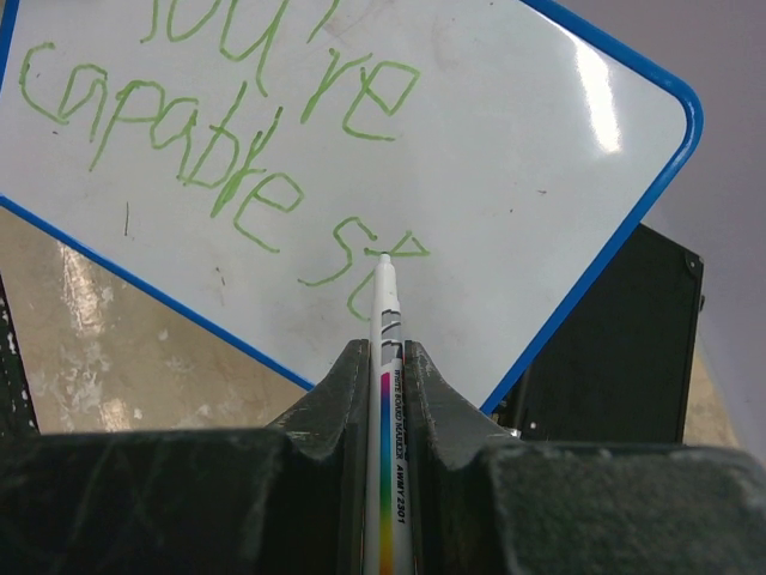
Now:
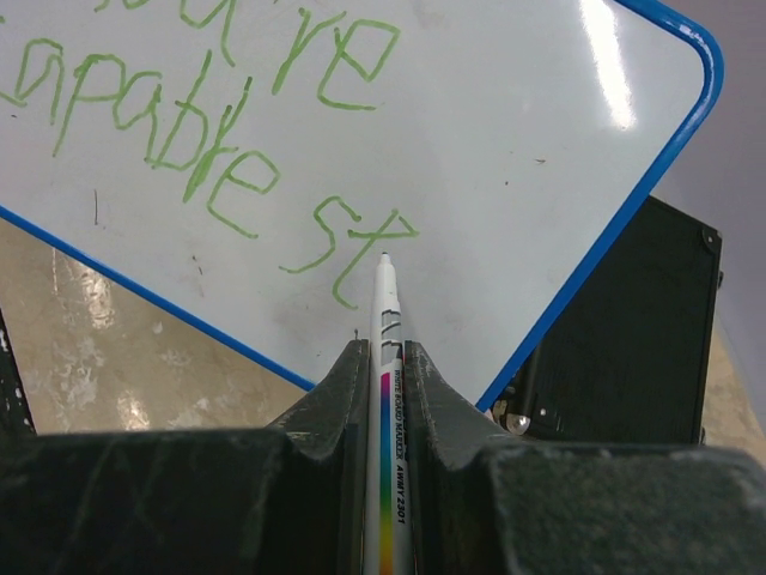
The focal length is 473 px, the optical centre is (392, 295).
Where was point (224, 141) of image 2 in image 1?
[253, 163]
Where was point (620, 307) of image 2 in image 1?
[607, 327]
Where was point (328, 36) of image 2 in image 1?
[355, 74]
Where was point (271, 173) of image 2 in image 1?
[295, 193]
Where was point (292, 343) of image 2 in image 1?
[306, 351]
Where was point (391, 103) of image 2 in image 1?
[409, 136]
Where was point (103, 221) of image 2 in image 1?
[132, 231]
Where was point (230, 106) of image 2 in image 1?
[261, 131]
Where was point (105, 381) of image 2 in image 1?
[110, 385]
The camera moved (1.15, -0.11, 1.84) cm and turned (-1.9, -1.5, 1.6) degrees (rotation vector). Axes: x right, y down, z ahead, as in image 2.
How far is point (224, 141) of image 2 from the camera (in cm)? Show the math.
Same point in image 1: (253, 163)
Lens distortion: small
Without the rotation = (253, 163) rotated by (1.9, 1.5, -1.6) degrees = (261, 151)
Parallax in x = 261 − 224 = 37 px
Pixels from centre = 261 − 392 = -131 px
Depth = (focal length × move right − pixels from centre × move ahead) / parallax = (473 × 1.15 − (-131) × 1.84) / 37 = (543.95 − (-241.04)) / 37 = 784.99 / 37 = 21.2 cm
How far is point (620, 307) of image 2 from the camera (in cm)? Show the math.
Same point in image 1: (607, 327)
Lens distortion: small
Without the rotation = (607, 327) rotated by (1.9, 1.5, -1.6) degrees = (622, 305)
Parallax in x = 622 − 620 = 2 px, too small to triangulate
Depth ≈ 47.1 cm
